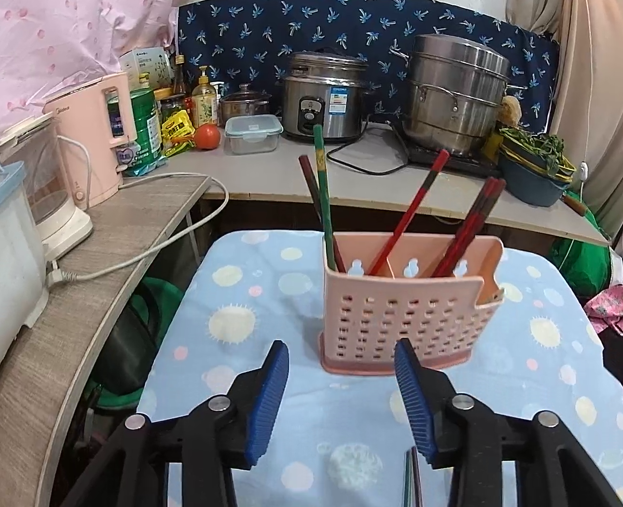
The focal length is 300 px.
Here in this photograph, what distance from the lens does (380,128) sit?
39.74 inches

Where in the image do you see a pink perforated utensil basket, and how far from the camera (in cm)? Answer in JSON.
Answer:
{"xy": [407, 308], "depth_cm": 24.1}

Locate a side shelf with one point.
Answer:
(73,303)

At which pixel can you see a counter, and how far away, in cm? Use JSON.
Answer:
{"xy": [290, 167], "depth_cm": 66.3}

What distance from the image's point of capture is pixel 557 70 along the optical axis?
0.665 meters

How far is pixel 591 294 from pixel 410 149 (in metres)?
0.825

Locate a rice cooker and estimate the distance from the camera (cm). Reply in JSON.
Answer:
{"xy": [326, 95], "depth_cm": 70.3}

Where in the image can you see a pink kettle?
[95,134]

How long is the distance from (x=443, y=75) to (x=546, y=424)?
75.8 centimetres

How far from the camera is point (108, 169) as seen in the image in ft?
1.585

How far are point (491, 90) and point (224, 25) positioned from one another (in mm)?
905

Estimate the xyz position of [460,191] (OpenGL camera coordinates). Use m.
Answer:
(0.348, 0.151, -0.628)

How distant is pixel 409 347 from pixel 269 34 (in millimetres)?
1106

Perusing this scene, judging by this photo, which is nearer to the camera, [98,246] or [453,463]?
[453,463]

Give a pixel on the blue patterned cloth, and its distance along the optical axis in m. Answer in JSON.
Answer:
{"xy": [252, 322], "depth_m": 0.368}

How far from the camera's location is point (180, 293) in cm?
62.1

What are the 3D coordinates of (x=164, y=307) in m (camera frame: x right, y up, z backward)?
(-0.339, -0.117, -0.613)

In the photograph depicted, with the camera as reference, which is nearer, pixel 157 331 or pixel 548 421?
pixel 548 421

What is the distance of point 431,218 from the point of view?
1.935ft

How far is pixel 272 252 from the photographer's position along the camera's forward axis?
0.482m

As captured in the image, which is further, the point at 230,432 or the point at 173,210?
the point at 173,210

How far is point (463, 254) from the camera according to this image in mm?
260

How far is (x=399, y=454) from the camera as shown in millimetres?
232
